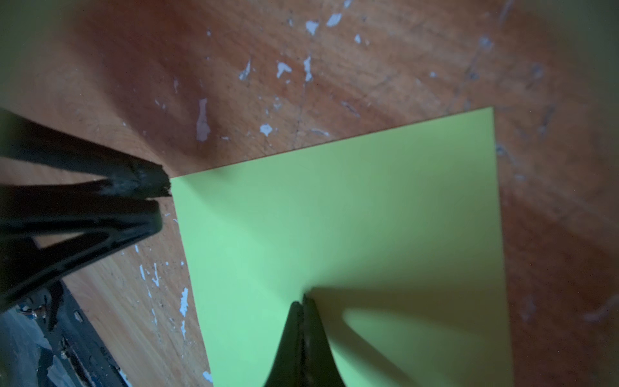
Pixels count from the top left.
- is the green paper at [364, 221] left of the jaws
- no
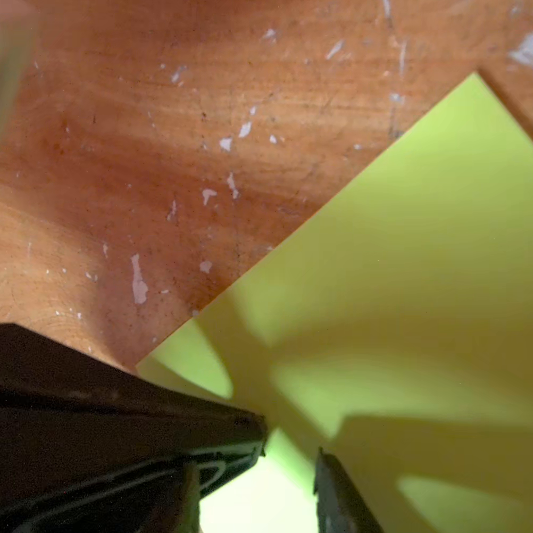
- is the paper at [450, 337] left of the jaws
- no
